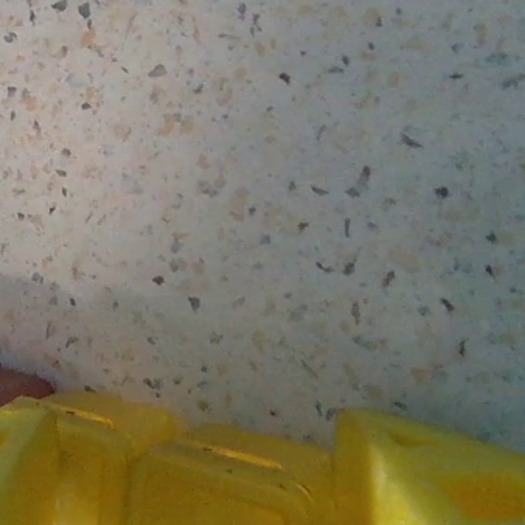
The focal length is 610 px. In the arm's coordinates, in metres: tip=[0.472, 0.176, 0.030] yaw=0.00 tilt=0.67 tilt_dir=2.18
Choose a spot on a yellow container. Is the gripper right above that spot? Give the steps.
Yellow container: at (216, 510)
Spot straight below the gripper: (201, 434)
Error right in the image ≈ 0.004 m
Error up in the image ≈ -0.010 m
Image right, in the arm's axes = (cos(yaw), sin(yaw)) = (cos(0.00), sin(0.00)) = (1.000, 0.000)
Image up, in the arm's axes = (-sin(yaw), cos(yaw)) = (0.000, 1.000)
Move = error right × image right + error up × image up = 0.004 × (1.000, 0.000) + (-0.010) × (0.000, 1.000) = (0.004, -0.010) m
Goal = tip + move = (0.472, 0.176) + (0.004, -0.010) = (0.476, 0.166) m
Distance to move = √(0.004² + (-0.010)²) = 0.011 m
Lined up (within 0.02 m)? 0.011 < 0.02, so yes
